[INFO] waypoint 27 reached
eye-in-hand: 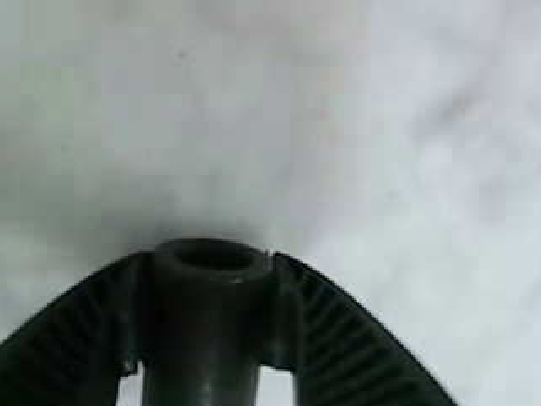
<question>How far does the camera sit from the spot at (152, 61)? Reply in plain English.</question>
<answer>It's 11.9 cm away.</answer>
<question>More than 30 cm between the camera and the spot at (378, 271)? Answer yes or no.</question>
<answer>No.</answer>
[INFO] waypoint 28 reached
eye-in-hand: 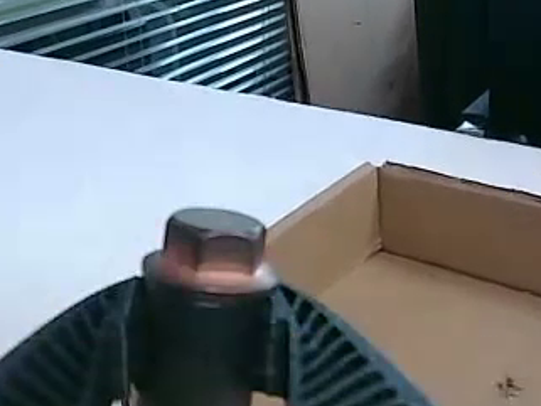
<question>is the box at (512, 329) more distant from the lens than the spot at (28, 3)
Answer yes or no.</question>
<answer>No.</answer>
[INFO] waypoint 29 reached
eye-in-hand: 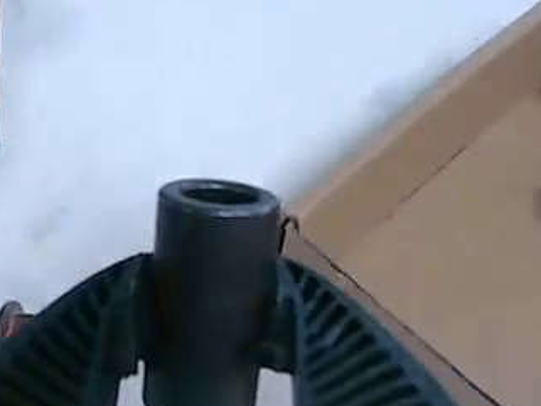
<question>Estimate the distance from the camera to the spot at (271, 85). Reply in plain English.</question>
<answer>Somewhere near 28.2 cm.</answer>
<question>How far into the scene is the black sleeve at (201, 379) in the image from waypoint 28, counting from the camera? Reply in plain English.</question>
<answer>It's roughly 12.1 cm from the lens.</answer>
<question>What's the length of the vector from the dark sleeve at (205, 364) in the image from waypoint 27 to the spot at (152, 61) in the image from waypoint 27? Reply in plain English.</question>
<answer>It comes to 4.8 cm.</answer>
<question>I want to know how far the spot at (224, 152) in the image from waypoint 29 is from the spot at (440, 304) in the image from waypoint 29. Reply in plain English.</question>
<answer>Approximately 8.6 cm.</answer>
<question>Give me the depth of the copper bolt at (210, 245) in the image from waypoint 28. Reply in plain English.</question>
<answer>The copper bolt at (210, 245) in the image from waypoint 28 sits about 11.8 cm away.</answer>
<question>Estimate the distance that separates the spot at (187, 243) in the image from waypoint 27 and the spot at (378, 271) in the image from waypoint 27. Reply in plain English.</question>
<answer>Looks like 3.5 cm.</answer>
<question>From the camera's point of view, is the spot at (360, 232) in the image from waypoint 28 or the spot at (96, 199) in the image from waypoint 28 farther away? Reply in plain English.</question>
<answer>The spot at (96, 199) in the image from waypoint 28 is the more distant one.</answer>
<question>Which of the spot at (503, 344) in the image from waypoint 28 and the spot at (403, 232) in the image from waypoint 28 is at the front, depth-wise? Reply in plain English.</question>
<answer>Should be the spot at (503, 344) in the image from waypoint 28.</answer>
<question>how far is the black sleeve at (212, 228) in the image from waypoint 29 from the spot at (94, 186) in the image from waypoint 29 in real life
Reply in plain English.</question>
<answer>The distance is about 13.3 cm.</answer>
